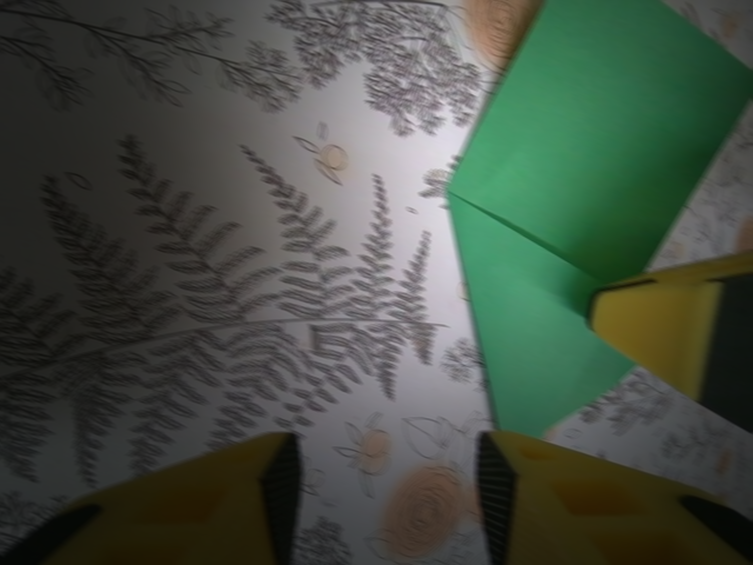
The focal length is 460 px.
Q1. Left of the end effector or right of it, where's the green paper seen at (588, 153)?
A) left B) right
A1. B

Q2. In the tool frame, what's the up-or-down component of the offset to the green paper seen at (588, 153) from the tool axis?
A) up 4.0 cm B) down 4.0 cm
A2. A

